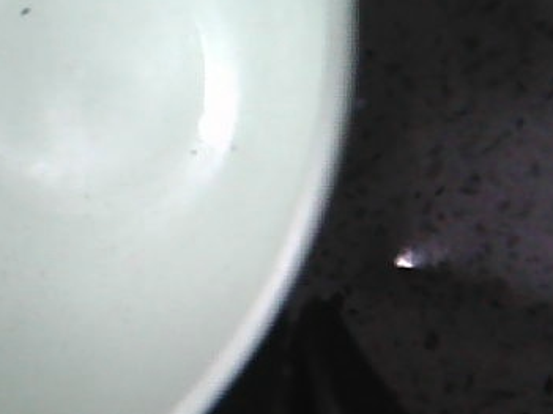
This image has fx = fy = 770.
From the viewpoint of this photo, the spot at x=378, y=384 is 9.0 centimeters away.
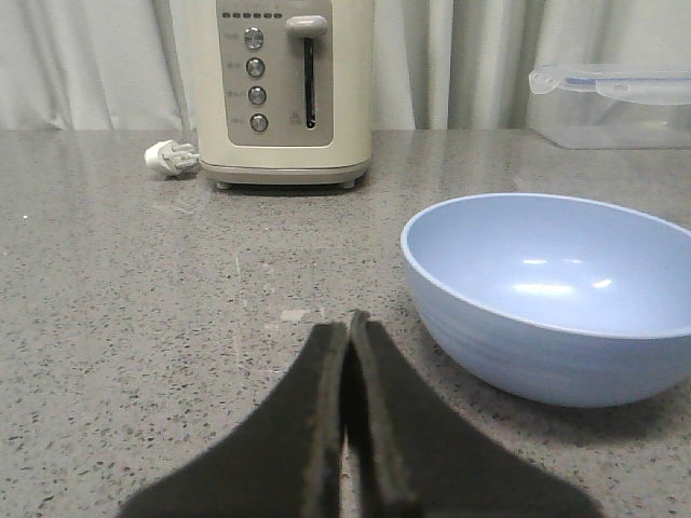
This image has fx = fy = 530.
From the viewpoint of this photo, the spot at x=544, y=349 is 17.7 centimeters away.
